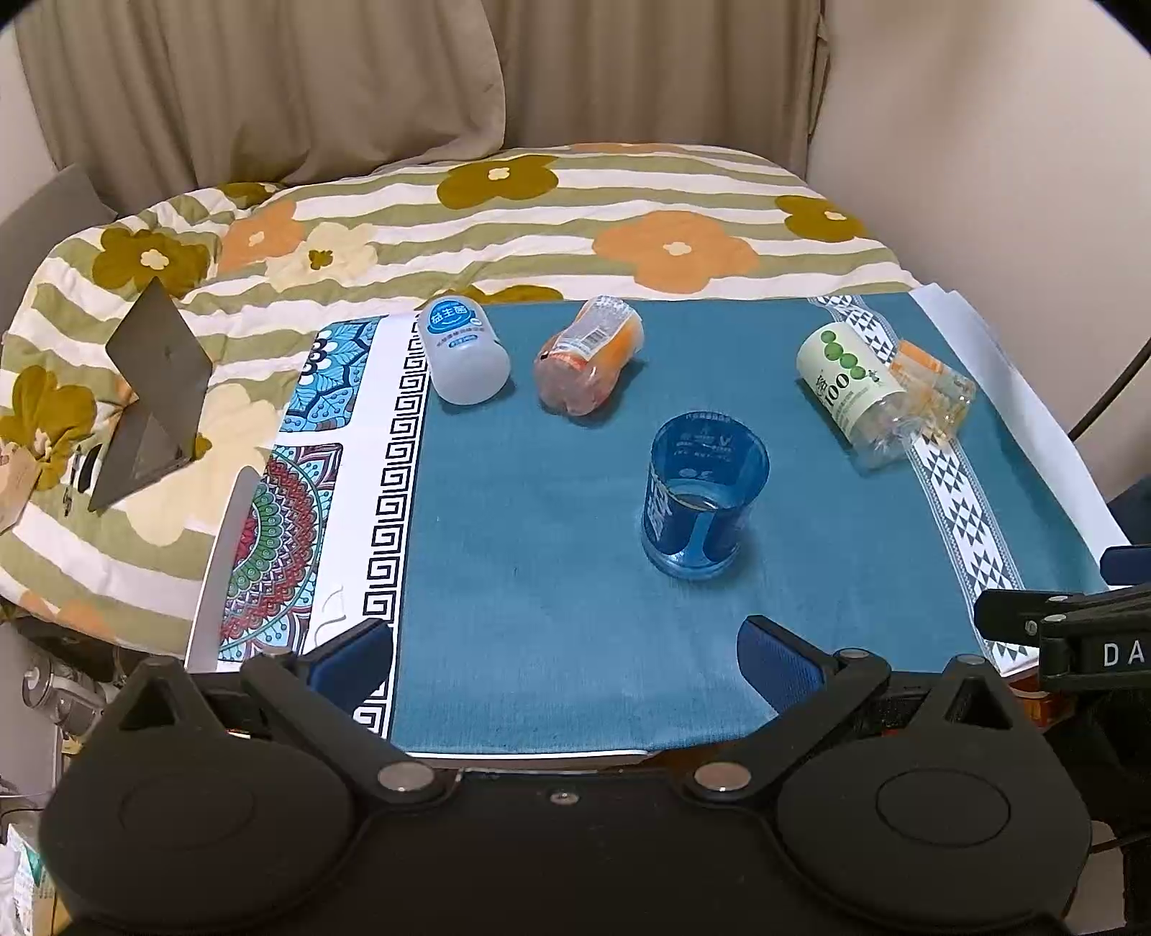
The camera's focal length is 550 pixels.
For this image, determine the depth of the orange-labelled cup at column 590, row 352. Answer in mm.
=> 367 millimetres
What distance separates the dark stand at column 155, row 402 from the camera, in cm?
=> 57.8 centimetres
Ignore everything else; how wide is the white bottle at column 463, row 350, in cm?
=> 5.4 centimetres
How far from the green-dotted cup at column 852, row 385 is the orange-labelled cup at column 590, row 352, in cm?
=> 19.6 centimetres
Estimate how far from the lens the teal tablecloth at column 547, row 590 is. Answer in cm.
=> 33.3 centimetres
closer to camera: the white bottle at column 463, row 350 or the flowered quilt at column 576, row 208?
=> the white bottle
